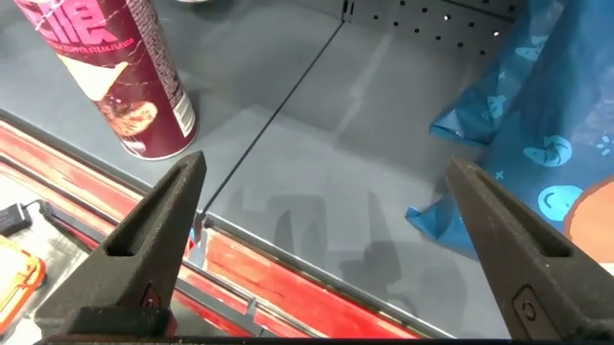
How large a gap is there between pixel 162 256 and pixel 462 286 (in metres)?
0.22

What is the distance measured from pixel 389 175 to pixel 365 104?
8.9 cm

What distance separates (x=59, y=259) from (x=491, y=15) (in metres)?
1.39

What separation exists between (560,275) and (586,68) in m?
0.14

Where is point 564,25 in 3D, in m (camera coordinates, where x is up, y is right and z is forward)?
(0.080, 0.143, 0.170)

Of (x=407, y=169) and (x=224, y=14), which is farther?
(x=224, y=14)

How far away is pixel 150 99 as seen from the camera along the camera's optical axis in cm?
21.9

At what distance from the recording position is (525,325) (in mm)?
79

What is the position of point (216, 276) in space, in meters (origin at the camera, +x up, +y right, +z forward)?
(-0.088, -0.073, 0.262)

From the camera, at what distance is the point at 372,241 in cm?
24.1

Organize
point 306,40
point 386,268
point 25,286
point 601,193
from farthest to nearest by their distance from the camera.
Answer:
point 25,286 > point 306,40 > point 386,268 > point 601,193

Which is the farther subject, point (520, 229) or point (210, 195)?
point (210, 195)

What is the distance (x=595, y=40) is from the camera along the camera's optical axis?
0.15 m

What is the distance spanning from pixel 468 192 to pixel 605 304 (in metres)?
0.05

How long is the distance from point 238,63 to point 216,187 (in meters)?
0.16

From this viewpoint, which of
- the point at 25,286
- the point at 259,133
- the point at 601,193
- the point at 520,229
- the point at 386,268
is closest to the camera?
the point at 520,229

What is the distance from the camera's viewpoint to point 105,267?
0.07m

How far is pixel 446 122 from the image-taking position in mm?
301

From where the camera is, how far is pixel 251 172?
0.27 metres

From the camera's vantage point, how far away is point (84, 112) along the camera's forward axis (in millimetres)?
303

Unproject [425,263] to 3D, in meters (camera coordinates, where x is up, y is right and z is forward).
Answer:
(-0.068, 0.091, 0.234)

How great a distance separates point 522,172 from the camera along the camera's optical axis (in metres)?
0.18

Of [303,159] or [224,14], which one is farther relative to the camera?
[224,14]
